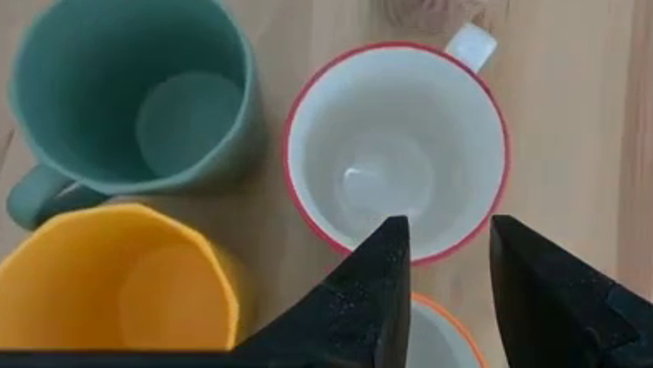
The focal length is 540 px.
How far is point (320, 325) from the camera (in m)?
0.063
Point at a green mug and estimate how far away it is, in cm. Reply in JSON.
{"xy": [135, 89], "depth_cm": 28.0}
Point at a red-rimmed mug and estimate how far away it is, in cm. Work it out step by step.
Pixel: (387, 115)
Opposite edges: (285, 163), (507, 136)
Apparent span = sqrt((507 - 285)**2 + (163 - 136)**2) = 224 px
True span ~ 8.4 cm
Depth = focal length * true span / apparent span = 540 * 8.4 / 224 = 20.2 cm
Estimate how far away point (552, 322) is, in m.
0.074
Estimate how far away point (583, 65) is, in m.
0.380
